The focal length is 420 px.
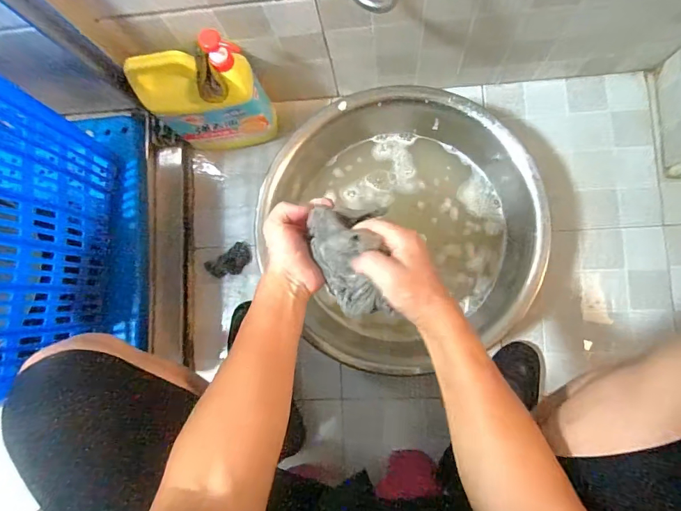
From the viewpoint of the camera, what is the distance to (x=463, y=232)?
760 mm

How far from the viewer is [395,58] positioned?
726 mm

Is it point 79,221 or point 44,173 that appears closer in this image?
point 44,173

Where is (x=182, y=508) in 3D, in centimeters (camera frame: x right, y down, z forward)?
(-12.3, 19.7, 32.6)

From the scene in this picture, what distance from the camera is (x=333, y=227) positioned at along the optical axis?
463 millimetres

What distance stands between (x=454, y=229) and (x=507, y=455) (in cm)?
45.2

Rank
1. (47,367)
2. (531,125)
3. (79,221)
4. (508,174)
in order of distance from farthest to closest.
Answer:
(531,125), (508,174), (79,221), (47,367)

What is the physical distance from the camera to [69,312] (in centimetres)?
59.0

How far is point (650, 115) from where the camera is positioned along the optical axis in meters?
0.785

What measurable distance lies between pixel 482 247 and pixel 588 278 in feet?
0.703

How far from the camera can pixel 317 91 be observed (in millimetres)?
816

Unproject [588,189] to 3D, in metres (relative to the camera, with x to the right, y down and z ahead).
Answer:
(0.468, -0.126, 0.792)

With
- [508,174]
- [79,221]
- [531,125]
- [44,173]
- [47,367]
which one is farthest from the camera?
[531,125]

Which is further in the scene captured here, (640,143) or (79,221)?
(640,143)

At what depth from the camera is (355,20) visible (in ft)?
2.044

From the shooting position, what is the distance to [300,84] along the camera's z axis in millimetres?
794

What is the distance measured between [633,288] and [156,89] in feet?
2.945

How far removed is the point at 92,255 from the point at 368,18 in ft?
1.777

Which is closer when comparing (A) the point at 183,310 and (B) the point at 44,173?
(B) the point at 44,173

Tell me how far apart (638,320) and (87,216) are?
0.934m

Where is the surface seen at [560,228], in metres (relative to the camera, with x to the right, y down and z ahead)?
(0.420, -0.051, 0.801)

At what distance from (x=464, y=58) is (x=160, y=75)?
511 mm

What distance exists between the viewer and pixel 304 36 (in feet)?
2.164
